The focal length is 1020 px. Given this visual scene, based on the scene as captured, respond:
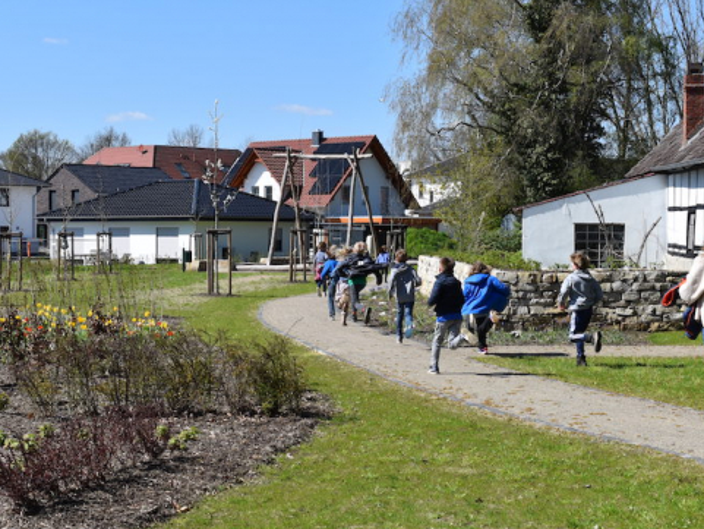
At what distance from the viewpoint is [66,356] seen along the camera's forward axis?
391 inches

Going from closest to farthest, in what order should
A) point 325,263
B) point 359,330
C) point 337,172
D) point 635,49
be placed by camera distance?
1. point 359,330
2. point 325,263
3. point 635,49
4. point 337,172

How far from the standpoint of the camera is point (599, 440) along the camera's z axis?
29.3 ft

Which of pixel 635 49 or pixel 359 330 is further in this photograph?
pixel 635 49

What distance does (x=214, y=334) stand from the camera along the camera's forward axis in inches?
678

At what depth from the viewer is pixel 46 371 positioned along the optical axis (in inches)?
421

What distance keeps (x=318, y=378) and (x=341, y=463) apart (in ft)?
14.9

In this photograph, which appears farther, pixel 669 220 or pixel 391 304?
pixel 669 220

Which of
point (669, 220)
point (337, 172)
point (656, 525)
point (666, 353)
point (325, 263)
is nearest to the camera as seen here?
point (656, 525)

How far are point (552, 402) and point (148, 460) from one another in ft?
15.6

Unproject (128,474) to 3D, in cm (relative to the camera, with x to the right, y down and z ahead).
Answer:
(-166, 155, 752)

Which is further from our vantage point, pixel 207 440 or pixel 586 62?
pixel 586 62

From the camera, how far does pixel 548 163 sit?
131 feet

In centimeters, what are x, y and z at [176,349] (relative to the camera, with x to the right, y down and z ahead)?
(-177, 86, 1024)

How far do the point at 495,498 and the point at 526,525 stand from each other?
0.65m

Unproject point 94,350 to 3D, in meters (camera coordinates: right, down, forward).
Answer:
(-2.64, 0.89, 10.39)

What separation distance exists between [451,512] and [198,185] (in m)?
50.2

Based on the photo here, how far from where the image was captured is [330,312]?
20.7 m

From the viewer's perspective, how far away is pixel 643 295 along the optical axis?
61.5ft

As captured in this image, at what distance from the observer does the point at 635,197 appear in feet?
98.0

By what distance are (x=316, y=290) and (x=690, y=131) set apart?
11.7 m

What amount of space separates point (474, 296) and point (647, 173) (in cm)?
1717

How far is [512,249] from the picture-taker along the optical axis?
133 feet
